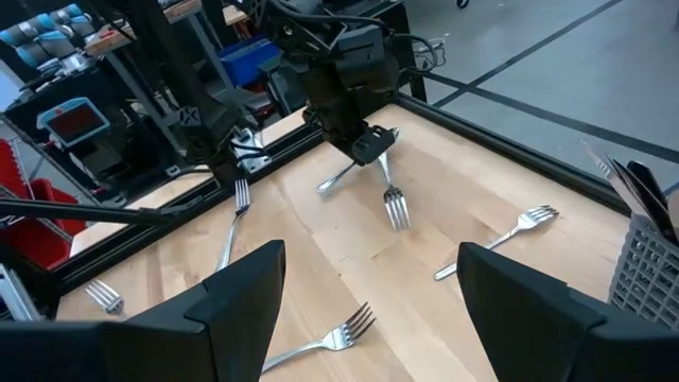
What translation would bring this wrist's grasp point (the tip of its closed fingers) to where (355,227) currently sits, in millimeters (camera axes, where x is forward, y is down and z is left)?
(388, 32, -11)

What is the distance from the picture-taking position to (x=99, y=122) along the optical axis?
2.16 m

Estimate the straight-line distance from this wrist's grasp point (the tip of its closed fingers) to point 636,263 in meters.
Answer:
0.26

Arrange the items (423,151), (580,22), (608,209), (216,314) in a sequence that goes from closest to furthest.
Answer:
(216,314)
(608,209)
(423,151)
(580,22)

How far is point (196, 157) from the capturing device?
60.5 cm

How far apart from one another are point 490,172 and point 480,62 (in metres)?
2.33

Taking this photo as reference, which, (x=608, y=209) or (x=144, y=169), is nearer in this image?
(x=608, y=209)

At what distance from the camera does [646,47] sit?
1.99m

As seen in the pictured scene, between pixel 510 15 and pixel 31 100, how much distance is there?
3502mm

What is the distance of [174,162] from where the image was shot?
8.470ft

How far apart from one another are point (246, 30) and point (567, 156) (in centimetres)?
249.4

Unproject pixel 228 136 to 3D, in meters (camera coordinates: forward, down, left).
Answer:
(0.608, -0.100, 0.200)

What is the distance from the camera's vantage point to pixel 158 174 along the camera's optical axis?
255.3cm

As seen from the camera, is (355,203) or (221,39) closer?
(355,203)

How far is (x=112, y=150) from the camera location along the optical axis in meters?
2.37

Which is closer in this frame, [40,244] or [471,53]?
[40,244]

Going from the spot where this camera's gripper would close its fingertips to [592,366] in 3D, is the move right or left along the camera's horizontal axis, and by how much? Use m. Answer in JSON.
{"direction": "right", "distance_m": 0.032}

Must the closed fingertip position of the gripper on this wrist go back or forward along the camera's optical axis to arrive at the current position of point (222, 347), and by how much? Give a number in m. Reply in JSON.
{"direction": "back", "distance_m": 0.046}

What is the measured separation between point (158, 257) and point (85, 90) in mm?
2091

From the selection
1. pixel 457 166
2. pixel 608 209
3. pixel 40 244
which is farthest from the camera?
pixel 40 244

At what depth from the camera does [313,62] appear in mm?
423

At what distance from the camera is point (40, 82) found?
6.847 ft

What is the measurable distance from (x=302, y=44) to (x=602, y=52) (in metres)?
2.46

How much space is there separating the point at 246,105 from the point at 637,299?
2734 mm

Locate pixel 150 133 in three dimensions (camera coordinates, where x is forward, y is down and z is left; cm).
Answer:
(247.8, -43.4, 138.8)

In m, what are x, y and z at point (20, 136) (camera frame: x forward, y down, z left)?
(1.483, -0.247, 1.400)

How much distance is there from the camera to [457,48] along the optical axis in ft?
9.05
